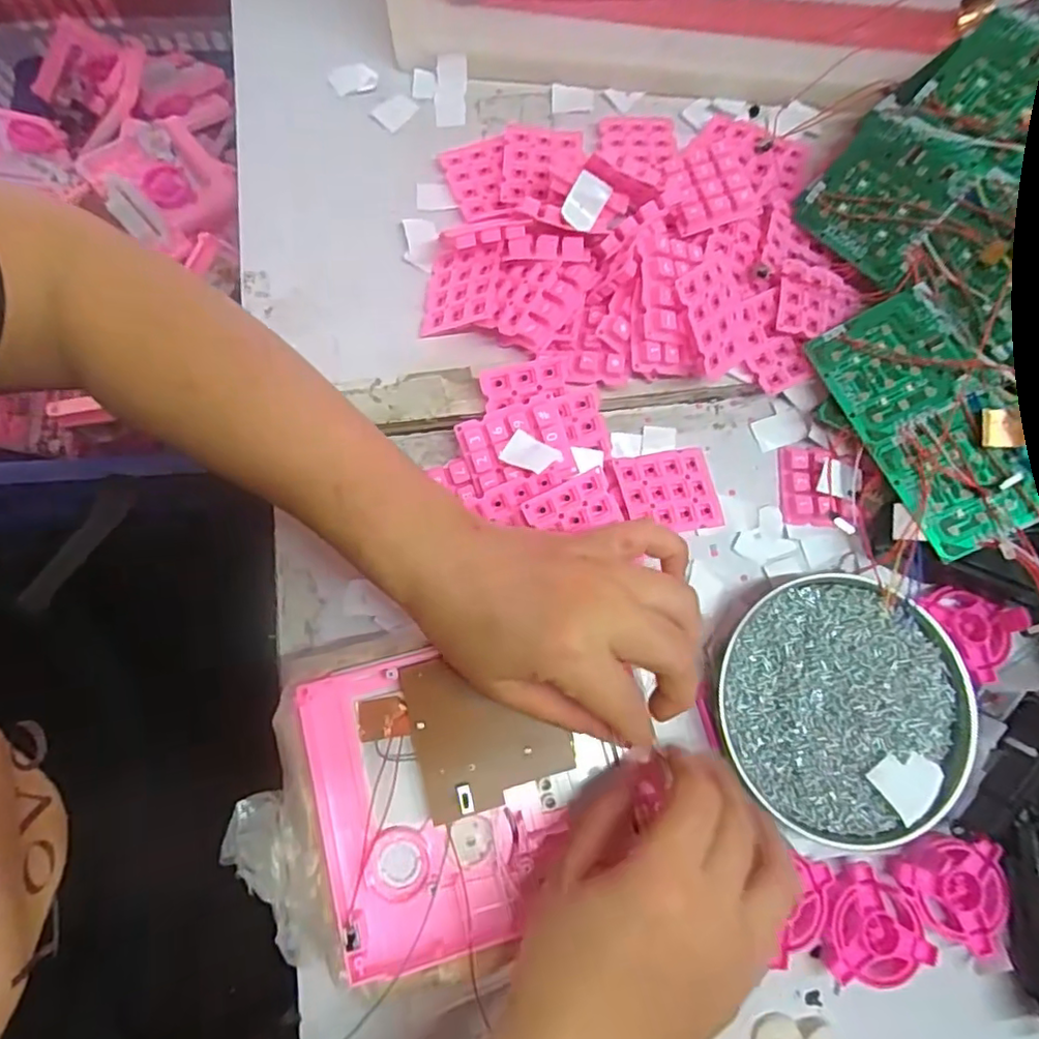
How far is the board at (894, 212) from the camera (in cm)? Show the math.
Edge pixels: (935, 127), (837, 256)
True size ≈ 9.7 cm
Apparent size = √((935 − 837)² + (256 − 127)²) = 162 px
Focal length ≈ 620 px
Distance from the camera = focal length × true size / apparent size = 620 × 9.7 / 162 = 37.1 cm
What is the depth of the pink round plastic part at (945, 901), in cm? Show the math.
Edge pixels: (978, 840), (978, 958)
True size ≈ 6.1 cm
Apparent size = 958 − 840 = 118 px
Distance from the camera = focal length × true size / apparent size = 620 × 6.1 / 118 = 32.1 cm
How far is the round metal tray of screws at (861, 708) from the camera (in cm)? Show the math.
Edge pixels: (841, 572), (843, 852)
True size ≈ 15.2 cm
Apparent size = √((843 − 841)² + (852 − 572)²) = 280 px
Distance from the camera = focal length × true size / apparent size = 620 × 15.2 / 280 = 33.7 cm
